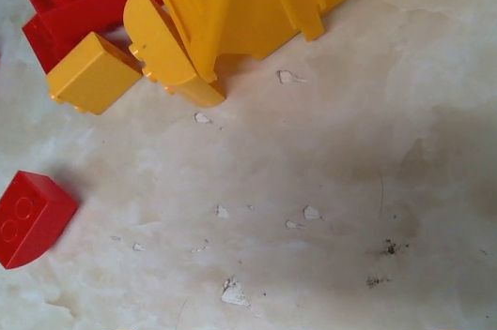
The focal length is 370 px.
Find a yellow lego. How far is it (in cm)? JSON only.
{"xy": [92, 72], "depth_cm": 19.6}
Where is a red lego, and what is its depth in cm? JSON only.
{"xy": [23, 218], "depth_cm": 20.7}
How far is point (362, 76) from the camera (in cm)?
18.1
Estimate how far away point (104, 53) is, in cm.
19.1
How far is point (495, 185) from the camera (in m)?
0.159
